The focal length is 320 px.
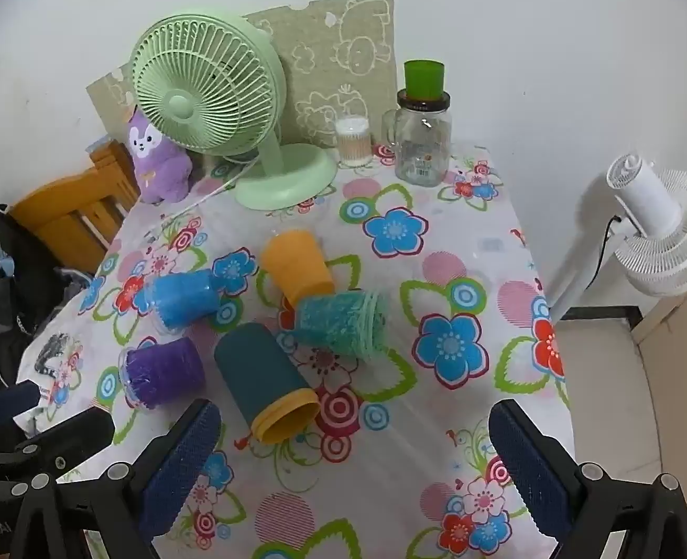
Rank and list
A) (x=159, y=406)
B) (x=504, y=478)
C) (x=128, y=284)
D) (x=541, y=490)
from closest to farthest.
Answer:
(x=541, y=490), (x=504, y=478), (x=159, y=406), (x=128, y=284)

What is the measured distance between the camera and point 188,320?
1.164 ft

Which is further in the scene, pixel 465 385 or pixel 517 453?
pixel 465 385

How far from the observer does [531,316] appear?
1.052ft

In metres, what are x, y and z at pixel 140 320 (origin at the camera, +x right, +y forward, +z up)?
(-0.292, 0.395, -0.052)

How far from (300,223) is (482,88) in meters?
0.394

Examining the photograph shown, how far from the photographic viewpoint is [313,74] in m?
0.465

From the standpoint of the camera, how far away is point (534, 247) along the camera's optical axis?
0.748 m

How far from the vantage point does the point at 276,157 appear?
485mm

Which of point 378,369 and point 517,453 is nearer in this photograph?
point 517,453

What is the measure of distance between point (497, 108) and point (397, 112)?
0.223m

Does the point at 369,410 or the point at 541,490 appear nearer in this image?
the point at 541,490

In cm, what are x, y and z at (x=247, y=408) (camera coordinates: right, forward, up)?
(-8.5, 25.6, -11.0)

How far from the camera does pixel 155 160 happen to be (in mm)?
487

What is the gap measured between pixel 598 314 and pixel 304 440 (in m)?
1.312

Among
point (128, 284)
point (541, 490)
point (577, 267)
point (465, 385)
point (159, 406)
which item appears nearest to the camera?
point (541, 490)

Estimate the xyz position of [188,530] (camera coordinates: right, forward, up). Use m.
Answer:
(-0.163, 0.225, -0.250)

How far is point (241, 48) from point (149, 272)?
359mm

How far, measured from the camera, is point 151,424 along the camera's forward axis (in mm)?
301

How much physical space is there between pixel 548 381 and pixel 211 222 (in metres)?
0.519

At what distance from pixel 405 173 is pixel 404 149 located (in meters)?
0.046

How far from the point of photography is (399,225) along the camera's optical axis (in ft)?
1.401

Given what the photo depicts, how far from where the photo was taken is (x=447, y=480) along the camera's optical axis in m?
0.236
